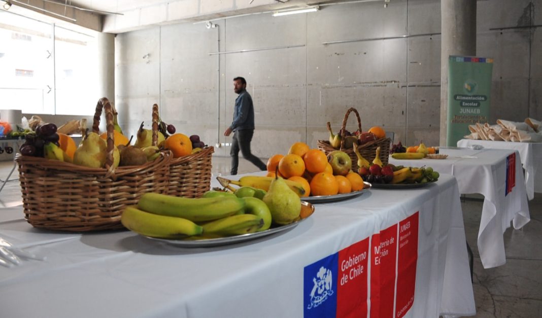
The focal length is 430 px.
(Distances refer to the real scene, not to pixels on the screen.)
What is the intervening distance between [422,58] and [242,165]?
13.6 feet

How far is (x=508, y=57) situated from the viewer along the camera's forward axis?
24.9 ft

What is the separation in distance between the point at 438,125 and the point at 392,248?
7566 millimetres

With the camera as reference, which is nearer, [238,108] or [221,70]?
[238,108]

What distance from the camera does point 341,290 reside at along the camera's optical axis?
103 cm

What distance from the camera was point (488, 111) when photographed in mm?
6199

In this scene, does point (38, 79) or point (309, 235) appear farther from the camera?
point (38, 79)

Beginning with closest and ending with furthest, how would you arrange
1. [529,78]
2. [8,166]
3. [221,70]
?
[529,78] → [8,166] → [221,70]

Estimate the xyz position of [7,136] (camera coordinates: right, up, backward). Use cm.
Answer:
(-319, 28, -518)

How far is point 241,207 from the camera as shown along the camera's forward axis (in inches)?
32.9

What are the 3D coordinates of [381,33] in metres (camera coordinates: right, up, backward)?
(2.22, 2.54, -8.62)

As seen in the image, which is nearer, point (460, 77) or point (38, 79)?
point (460, 77)

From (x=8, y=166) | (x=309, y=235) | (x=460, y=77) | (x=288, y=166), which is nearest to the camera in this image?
(x=309, y=235)

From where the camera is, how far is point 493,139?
4887 millimetres

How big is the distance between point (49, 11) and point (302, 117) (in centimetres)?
651

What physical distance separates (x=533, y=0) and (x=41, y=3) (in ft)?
33.9

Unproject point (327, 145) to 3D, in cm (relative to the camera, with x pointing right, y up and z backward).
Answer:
(28, 7, -214)

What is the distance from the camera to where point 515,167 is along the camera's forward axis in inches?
139

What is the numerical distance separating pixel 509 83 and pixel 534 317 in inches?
256

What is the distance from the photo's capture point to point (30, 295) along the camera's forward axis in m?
0.63

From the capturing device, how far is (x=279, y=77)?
984cm

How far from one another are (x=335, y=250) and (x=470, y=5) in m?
6.98

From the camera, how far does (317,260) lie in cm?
92
